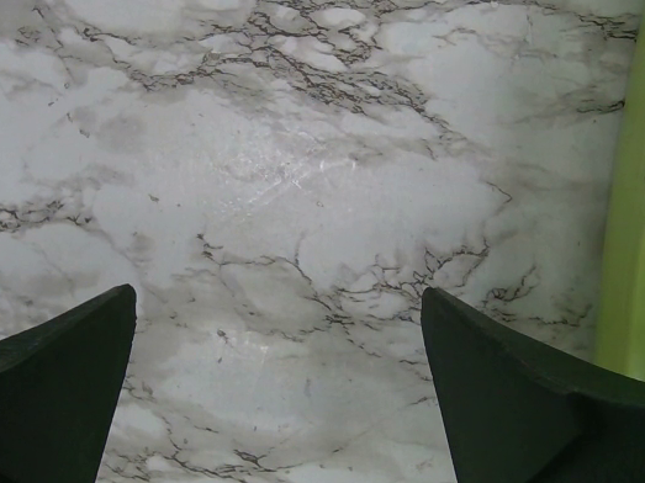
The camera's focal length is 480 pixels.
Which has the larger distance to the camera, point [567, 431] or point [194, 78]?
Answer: point [194, 78]
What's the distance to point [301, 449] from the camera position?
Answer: 25.9 cm
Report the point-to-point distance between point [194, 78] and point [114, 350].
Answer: 16.9 cm
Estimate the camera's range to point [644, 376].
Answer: 16.1 cm
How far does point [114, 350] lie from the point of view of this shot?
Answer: 12.9 cm
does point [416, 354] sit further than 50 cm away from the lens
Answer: nope
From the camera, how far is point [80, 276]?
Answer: 26.5 cm
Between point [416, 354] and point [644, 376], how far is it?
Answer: 10.5 cm
